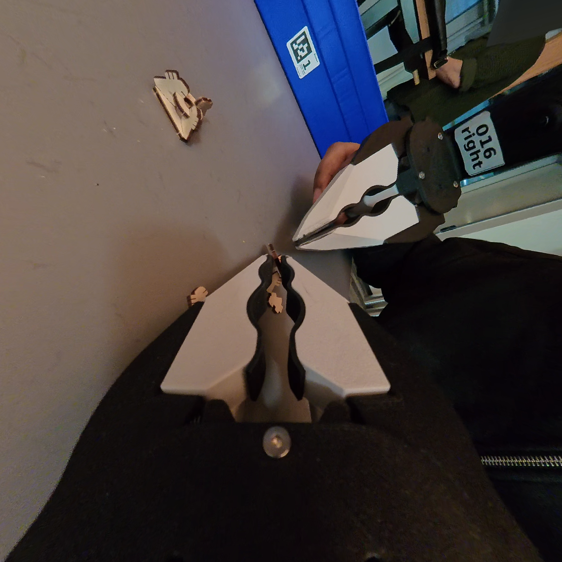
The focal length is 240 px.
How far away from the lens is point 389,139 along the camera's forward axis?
171 millimetres

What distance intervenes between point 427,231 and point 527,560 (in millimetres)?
187

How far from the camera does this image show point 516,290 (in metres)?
0.27

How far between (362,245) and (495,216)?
355.2 centimetres

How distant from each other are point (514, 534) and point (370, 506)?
0.085ft

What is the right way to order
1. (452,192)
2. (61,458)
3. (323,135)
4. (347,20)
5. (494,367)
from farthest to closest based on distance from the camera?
(323,135) > (347,20) > (494,367) > (452,192) > (61,458)

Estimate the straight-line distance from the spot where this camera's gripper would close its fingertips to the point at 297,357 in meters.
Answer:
0.09

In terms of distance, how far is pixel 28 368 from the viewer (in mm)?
68

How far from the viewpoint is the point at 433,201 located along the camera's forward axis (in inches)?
7.24

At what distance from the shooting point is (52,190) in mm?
82

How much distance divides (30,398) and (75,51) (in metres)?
0.13

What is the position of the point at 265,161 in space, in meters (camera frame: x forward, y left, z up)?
(0.220, 0.014, 0.111)

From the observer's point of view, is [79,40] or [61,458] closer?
[61,458]

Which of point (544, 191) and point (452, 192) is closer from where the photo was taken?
point (452, 192)

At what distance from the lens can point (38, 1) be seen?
0.300 feet

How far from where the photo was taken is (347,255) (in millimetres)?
387

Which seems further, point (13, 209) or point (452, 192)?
point (452, 192)

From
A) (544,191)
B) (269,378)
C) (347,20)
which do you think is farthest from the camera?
(544,191)

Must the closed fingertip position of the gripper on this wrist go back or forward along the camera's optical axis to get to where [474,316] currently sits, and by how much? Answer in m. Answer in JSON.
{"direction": "forward", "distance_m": 0.117}

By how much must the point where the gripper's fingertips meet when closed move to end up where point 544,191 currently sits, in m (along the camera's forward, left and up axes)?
(2.458, -2.915, 0.976)

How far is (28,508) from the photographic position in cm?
6.2

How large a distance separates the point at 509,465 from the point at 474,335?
115mm

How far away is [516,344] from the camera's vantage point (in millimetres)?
234

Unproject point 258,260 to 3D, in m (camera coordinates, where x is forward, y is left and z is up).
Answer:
(0.124, 0.012, 0.011)

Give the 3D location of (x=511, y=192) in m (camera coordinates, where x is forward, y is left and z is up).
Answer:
(2.858, -2.794, 1.070)

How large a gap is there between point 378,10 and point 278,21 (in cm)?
138.9

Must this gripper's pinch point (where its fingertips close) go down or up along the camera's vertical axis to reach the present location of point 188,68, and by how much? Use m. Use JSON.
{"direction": "up", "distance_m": 0.127}
